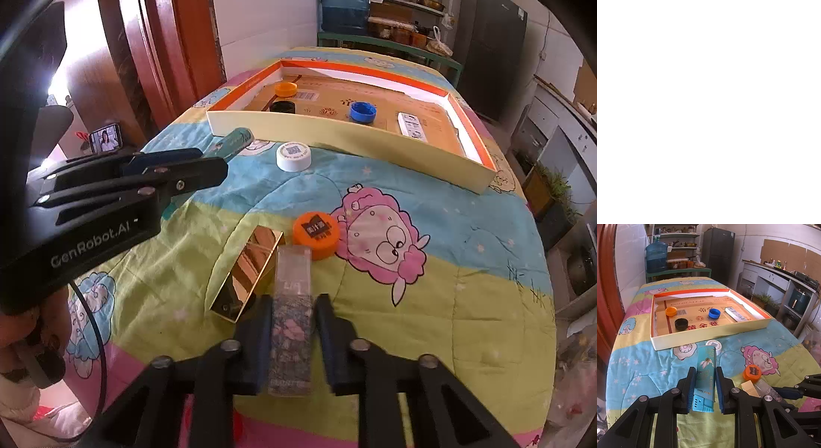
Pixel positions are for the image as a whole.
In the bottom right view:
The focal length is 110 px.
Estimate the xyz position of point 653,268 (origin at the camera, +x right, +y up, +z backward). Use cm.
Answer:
(-63.1, 79.6, -95.2)

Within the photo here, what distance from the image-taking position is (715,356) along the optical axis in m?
0.13

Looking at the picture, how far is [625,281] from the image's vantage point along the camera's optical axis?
290 millimetres

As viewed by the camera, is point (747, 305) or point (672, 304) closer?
point (672, 304)

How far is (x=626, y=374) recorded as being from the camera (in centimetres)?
13.4

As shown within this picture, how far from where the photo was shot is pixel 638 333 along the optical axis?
20.9 cm

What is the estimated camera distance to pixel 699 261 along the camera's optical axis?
113.8 cm

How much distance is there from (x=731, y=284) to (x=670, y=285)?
2.31m

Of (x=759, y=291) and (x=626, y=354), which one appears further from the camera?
(x=759, y=291)

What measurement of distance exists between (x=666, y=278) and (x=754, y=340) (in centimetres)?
202.8

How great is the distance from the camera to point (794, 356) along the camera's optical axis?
0.684 ft

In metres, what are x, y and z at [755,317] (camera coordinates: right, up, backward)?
(0.146, 0.058, -0.316)

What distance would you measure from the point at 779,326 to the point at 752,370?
0.24 meters

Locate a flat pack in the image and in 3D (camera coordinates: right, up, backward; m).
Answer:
(734, 314), at (0.070, 0.060, -0.285)

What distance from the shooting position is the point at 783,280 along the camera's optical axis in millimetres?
915

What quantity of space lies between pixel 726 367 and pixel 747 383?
0.153 feet

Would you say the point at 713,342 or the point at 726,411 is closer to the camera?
the point at 726,411

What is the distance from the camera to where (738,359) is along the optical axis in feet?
0.62
